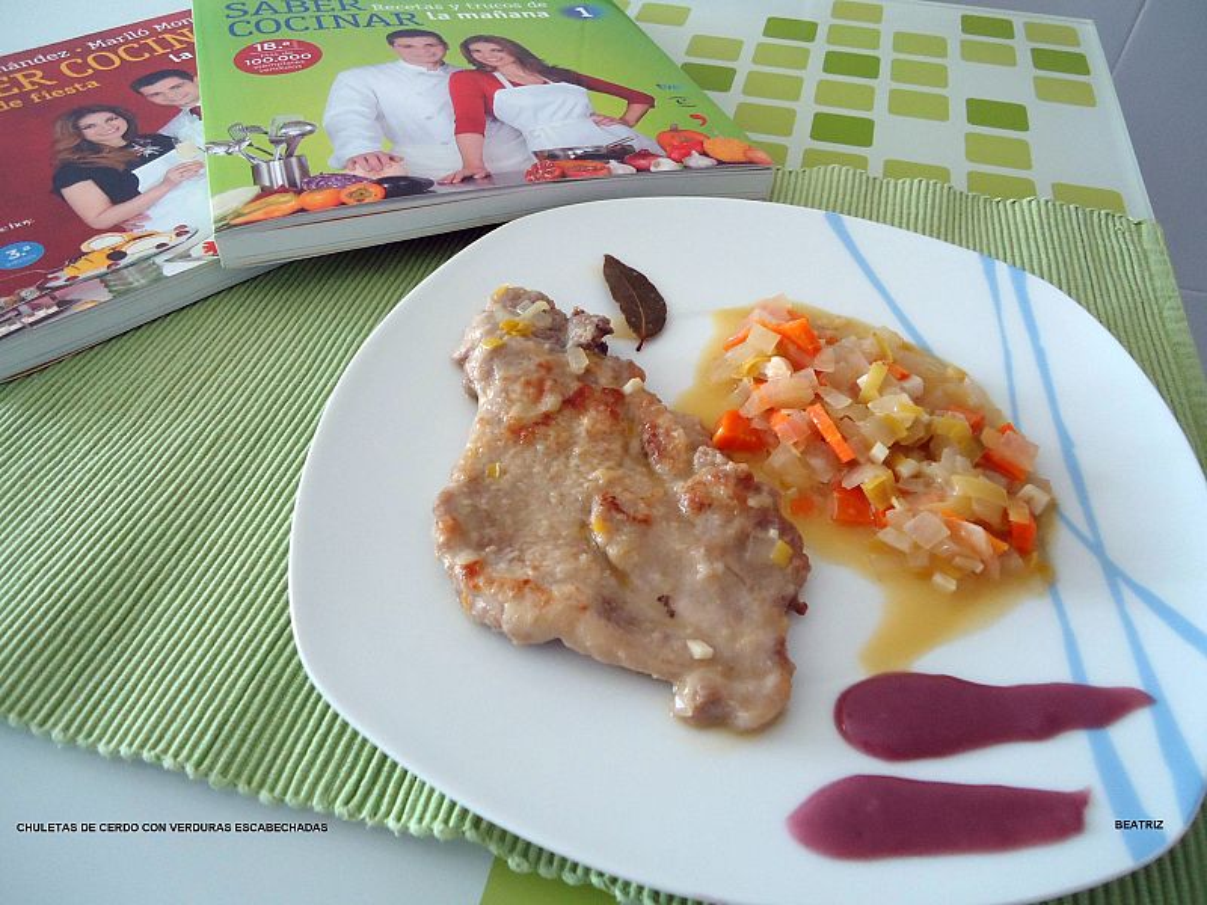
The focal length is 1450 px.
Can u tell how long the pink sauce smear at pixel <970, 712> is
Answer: around 0.084 m
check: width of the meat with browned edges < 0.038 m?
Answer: no
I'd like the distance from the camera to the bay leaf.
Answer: Around 0.488 m.
